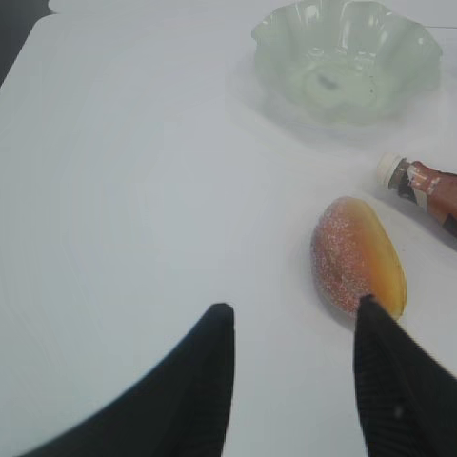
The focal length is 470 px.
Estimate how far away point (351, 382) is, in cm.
35.2
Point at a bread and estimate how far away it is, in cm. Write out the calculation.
Location: (354, 268)
Opposite edges: (311, 258), (398, 258)
Apparent size = 398 - 311 = 87 px
Physical size ≈ 6.8 cm
Distance from the camera = focal length * physical size / apparent size = 470 * 6.8 / 87 = 36.7 cm
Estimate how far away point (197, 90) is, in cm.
55.4
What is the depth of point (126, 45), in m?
0.60
